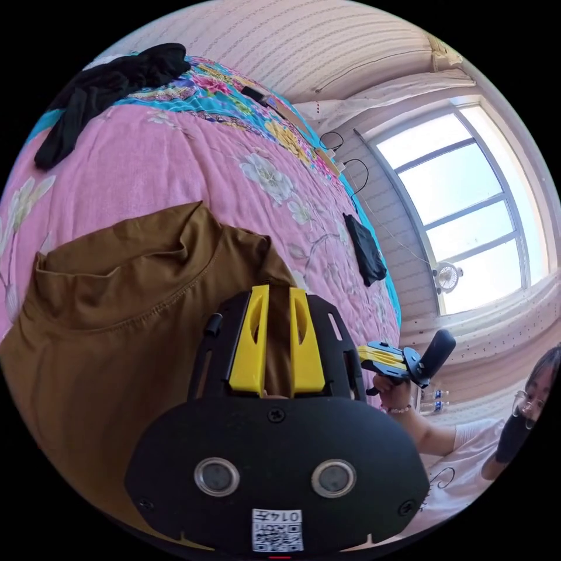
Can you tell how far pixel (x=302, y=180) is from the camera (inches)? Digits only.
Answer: 15
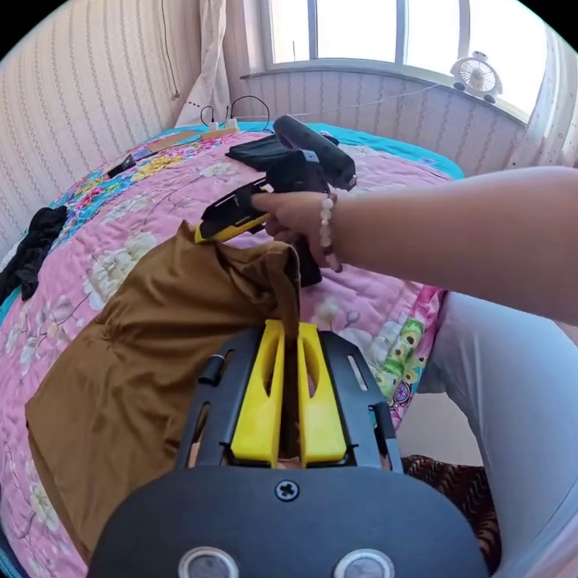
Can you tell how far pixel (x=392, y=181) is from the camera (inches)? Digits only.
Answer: 19
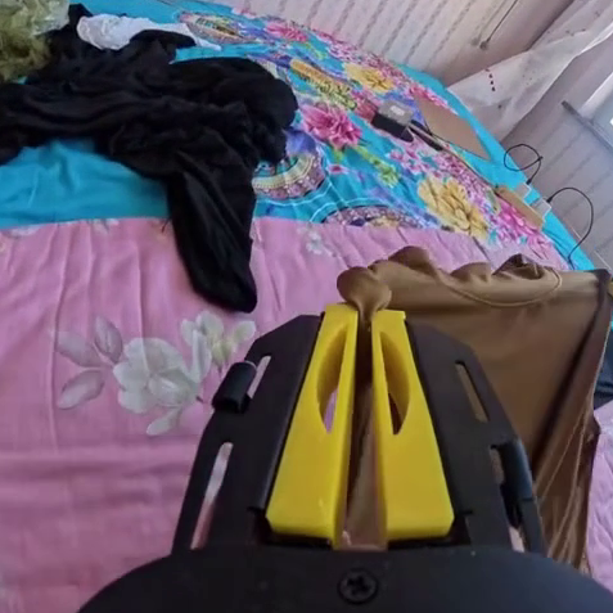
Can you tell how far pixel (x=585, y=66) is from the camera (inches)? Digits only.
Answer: 52
